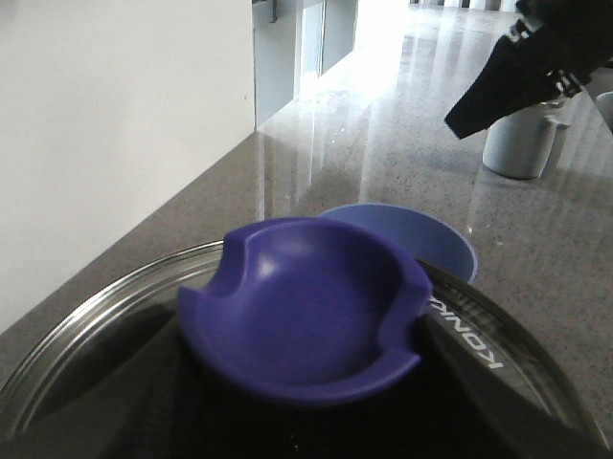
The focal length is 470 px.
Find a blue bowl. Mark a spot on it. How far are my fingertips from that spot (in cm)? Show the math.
Where the fingertips would meet: pixel (305, 344), depth ≈ 11.6 cm
Blue bowl: pixel (309, 306), depth ≈ 12.4 cm
Ahead = object depth − fingertip depth = 12.4 − 11.6 = 0.8 cm
Right of the fingertips ≈ 0.1 cm
Down from the fingertips ≈ -0.8 cm
Distance = √(ahead² + right² + down²) = √(0.8² + 0.1² + (-0.8)²) = 1.1 cm
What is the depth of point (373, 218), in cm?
46.6
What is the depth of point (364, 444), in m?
0.119
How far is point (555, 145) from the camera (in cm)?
64.3
